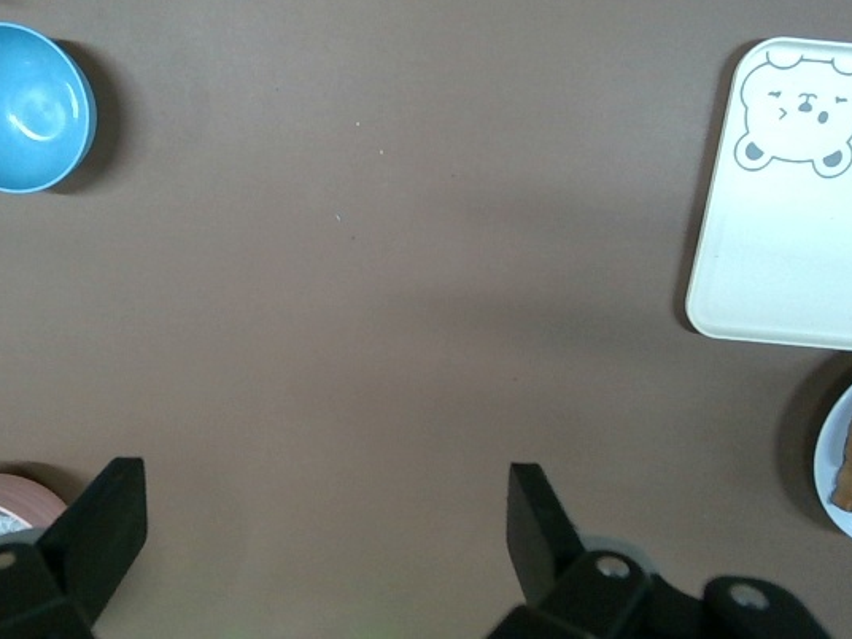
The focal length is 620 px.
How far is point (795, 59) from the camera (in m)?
0.524
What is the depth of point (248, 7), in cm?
52.9
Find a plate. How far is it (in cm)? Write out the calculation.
Position in the image: (781, 272)
Edge pixels: (778, 38), (778, 342)
Apparent size = 342 - 38 = 304 px
Real size ≈ 27.5 cm
Distance = focal length · real size / apparent size = 620 · 27.5 / 304 = 56.1 cm
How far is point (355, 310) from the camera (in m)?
0.584
